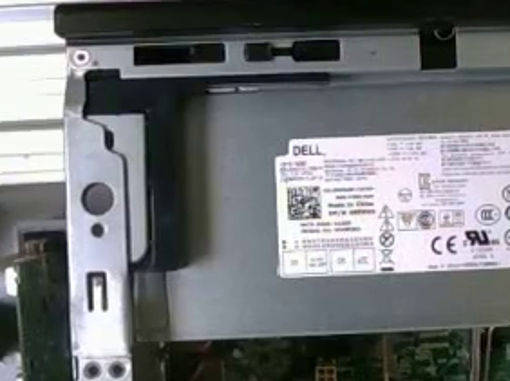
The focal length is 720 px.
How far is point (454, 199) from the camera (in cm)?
22.1
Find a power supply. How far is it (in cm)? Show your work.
Position in the image: (360, 221)
Edge pixels: (365, 81), (376, 330)
Apparent size = sqrt((376 - 365)**2 + (330 - 81)**2) = 249 px
Physical size ~ 7.7 cm
Distance = focal length * physical size / apparent size = 720 * 7.7 / 249 = 22.3 cm
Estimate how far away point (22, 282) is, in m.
0.295
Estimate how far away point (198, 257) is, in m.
0.220
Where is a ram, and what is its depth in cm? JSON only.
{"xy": [44, 376], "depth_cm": 30.8}
